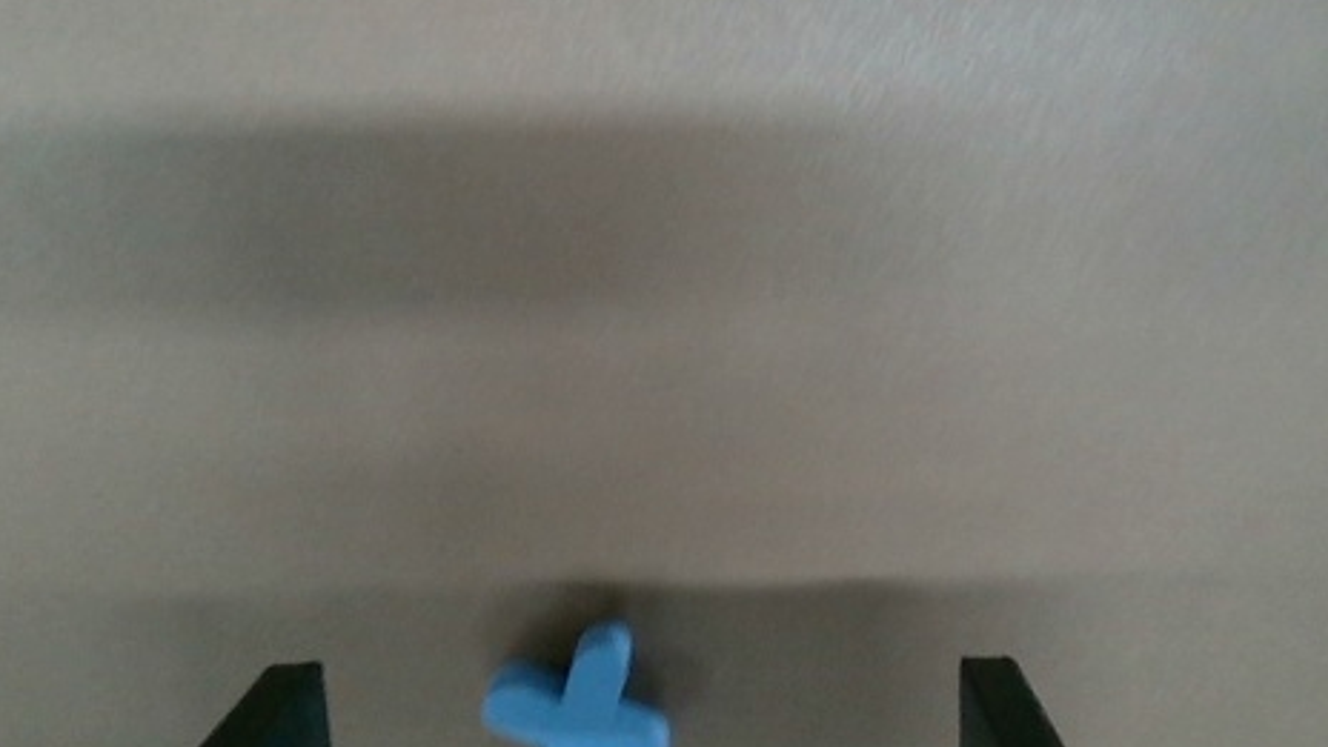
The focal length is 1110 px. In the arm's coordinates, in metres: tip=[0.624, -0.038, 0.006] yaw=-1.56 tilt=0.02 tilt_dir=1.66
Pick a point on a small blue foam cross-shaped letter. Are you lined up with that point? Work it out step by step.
Small blue foam cross-shaped letter: at (576, 716)
Going straight down, the gripper lands at: (648, 649)
Gap right in the picture ~ -0.011 m
Gap up in the picture ~ -0.008 m
Picture right, in the arm's axes = (cos(yaw), sin(yaw)) = (cos(-1.56), sin(-1.56)) = (0.011, -1.000)
Picture up, in the arm's axes = (-sin(yaw), cos(yaw)) = (1.000, 0.011)
Move = gap right * picture right + gap up * picture up = -0.011 * (0.011, -1.000) + (-0.008) * (1.000, 0.011) = (-0.008, 0.011) m
Target = tip + move = (0.624, -0.038) + (-0.008, 0.011) = (0.616, -0.027) m
Distance to move = sqrt((-0.008)**2 + 0.011**2) = 0.014 m
Lined up (within 0.02 m)? 0.014 < 0.02, so yes
